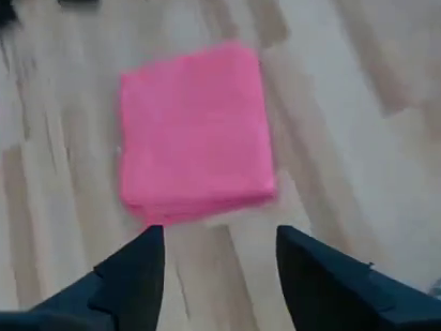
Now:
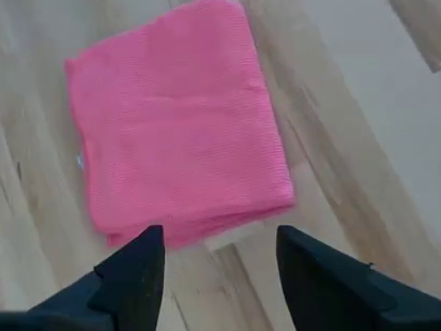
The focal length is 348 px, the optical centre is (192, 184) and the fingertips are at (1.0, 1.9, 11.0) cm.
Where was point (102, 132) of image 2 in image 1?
[139, 131]
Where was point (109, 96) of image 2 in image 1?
[149, 105]
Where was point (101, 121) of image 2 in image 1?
[140, 123]
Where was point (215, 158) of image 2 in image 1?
[221, 157]
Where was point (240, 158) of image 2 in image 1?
[239, 159]
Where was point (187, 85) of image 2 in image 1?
[208, 104]
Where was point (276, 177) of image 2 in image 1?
[263, 176]
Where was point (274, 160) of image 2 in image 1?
[263, 163]
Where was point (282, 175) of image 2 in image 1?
[268, 174]
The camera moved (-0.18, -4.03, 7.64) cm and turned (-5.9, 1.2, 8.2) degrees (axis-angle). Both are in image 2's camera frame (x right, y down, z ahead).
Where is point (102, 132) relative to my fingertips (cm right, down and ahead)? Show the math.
In image 1: (139, 131)
Lens distortion: small
With the camera's turn undone = (139, 131) rotated by (5.9, -1.2, -8.2) degrees = (121, 102)
Disparity in y = 102 - 132 = -30 px
Pixels from centre = 102 - 184 = -82 px
Depth = (focal length · move down - pixels from centre · move ahead) / disparity = (348 · (-4.03) - (-82) · 7.64) / (-30) = (-1402.44 - (-626.48)) / (-30) = -775.96 / (-30) = 25.9 cm
Right of the camera = (x - centre x) · depth / focal length = (102 - 192) · 25.9 / 348 = -6.7 cm
Down from the camera = (y - centre y) · depth / focal length = (132 - 184) · 25.9 / 348 = -3.9 cm
Offset = (right, down, depth) - fingertips = (-6.7, -3.9, 25.9) - (1.0, 1.9, 11.0) = (-7.7, -5.8, 14.9) cm
Would closing now pinch that exact spot? no
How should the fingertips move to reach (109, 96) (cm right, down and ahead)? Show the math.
In image 1: (149, 105)
Lens distortion: small
With the camera's turn undone = (149, 105) rotated by (5.9, -1.2, -8.2) degrees = (126, 74)
Disparity in y = 74 - 96 = -22 px
Pixels from centre = 74 - 184 = -110 px
Depth = (focal length · move down - pixels from centre · move ahead) / disparity = (348 · (-4.03) - (-110) · 7.64) / (-22) = (-1402.44 - (-840.4)) / (-22) = -562.04 / (-22) = 25.5 cm
Right of the camera = (x - centre x) · depth / focal length = (109 - 192) · 25.5 / 348 = -6.1 cm
Down from the camera = (y - centre y) · depth / focal length = (96 - 184) · 25.5 / 348 = -6.4 cm
Offset = (right, down, depth) - fingertips = (-6.1, -6.4, 25.5) - (1.0, 1.9, 11.0) = (-7.1, -8.3, 14.5) cm
Would closing now pinch that exact spot? no
